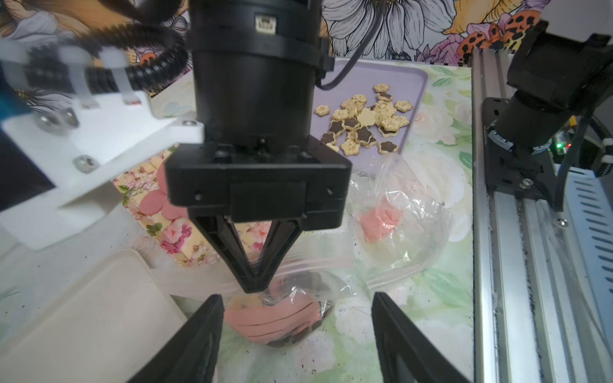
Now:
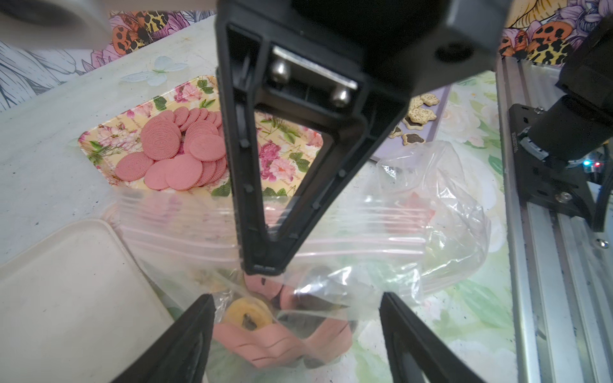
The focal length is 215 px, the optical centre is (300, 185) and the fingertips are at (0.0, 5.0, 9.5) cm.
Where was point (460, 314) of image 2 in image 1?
[425, 298]
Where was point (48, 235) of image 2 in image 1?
[95, 265]
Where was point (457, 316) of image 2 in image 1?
[421, 300]
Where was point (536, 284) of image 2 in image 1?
[498, 266]
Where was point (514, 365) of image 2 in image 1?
[471, 338]
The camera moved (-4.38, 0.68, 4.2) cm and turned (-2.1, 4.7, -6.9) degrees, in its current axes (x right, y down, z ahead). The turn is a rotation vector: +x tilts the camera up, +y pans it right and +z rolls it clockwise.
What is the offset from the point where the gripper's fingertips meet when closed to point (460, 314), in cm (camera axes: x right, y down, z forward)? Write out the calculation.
In image 1: (425, 298)
Lens distortion: small
With the camera's turn undone = (425, 298) rotated by (2.1, -4.7, 6.9) degrees = (387, 296)
Disparity in x = 387 − 460 = -73 px
Pixels from centre = 387 − 300 = 87 px
Depth = (focal length × move right − pixels from centre × move ahead) ÷ disparity = (215 × (-4.38) − 87 × 4.2) ÷ (-73) = (-941.7 − 365.4) ÷ (-73) = -1307.1 ÷ (-73) = 17.9 cm
Right of the camera ≈ 13.4 cm
Down from the camera ≈ 10.1 cm
Offset = (right, down, depth) − fingertips = (13.4, 10.1, 17.9) − (0.0, 5.0, 9.5) = (13.4, 5.1, 8.4) cm
Between the fingers? no
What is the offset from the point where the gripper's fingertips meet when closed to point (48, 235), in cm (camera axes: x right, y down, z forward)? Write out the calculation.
In image 1: (95, 265)
Lens distortion: small
With the camera's turn undone = (95, 265) rotated by (2.1, -4.7, 6.9) degrees = (52, 235)
Disparity in x = 52 − 48 = 4 px, too small to triangulate
Depth by eye ≈ 20.6 cm
Right of the camera ≈ -24.1 cm
Down from the camera ≈ 4.6 cm
Offset = (right, down, depth) − fingertips = (-24.1, 4.6, 20.6) − (0.0, 5.0, 9.5) = (-24.1, -0.4, 11.1) cm
Between the fingers? no
